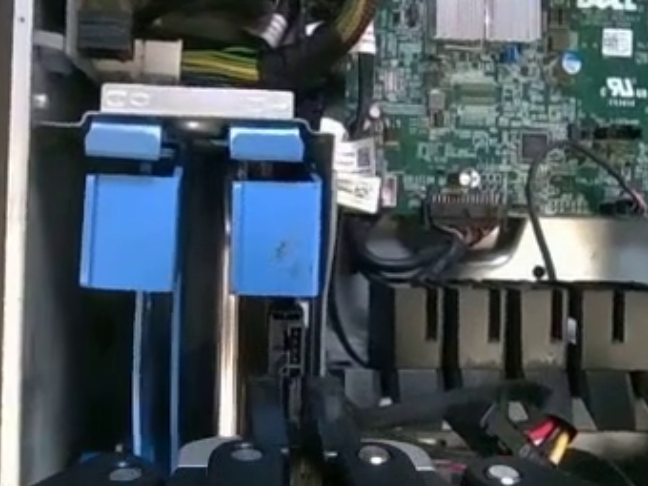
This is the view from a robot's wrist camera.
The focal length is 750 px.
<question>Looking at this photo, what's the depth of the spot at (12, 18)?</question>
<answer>around 14.8 cm</answer>
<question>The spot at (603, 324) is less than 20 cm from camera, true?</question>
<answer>no</answer>
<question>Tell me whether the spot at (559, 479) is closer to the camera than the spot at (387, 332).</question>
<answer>yes</answer>
